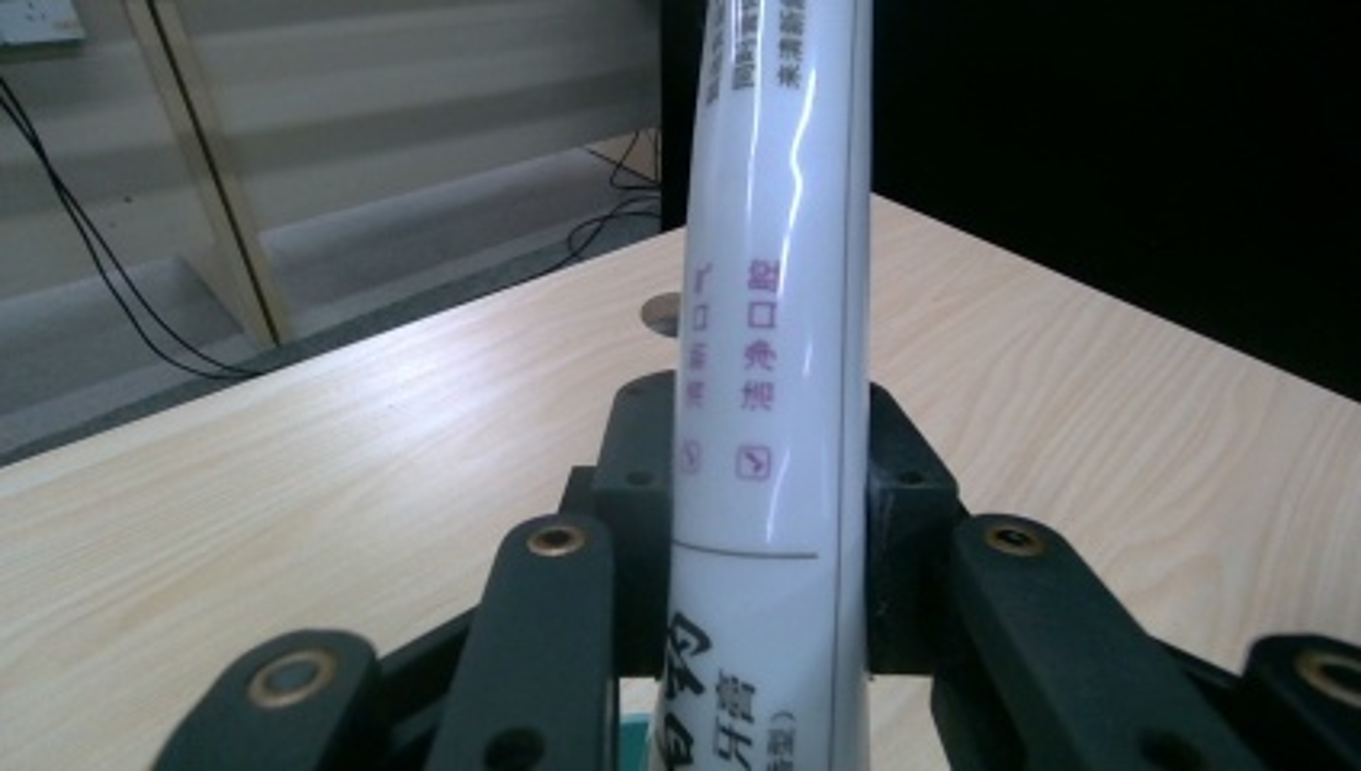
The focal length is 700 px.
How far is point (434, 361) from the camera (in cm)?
36.7
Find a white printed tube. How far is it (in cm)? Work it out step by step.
Location: (762, 682)
Edges: (678, 385), (865, 385)
Apparent size = 865 − 678 = 187 px
True size ≈ 2.1 cm
Depth = focal length × true size ÷ apparent size = 700 × 2.1 ÷ 187 = 7.9 cm
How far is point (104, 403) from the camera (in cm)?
119.3
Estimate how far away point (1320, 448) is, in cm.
36.3
